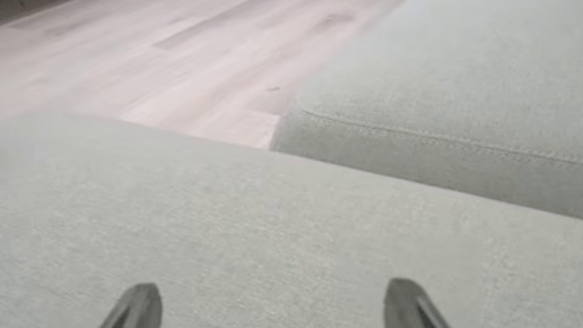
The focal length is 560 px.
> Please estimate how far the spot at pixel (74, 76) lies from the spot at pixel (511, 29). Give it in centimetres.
138.4 cm
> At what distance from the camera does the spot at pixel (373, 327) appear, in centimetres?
26.0 cm
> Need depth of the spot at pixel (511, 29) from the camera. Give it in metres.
0.698 m
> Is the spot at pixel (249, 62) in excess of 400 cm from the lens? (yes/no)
no
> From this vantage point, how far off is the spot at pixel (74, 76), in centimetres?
172.6 cm
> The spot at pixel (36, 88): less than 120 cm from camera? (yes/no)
no
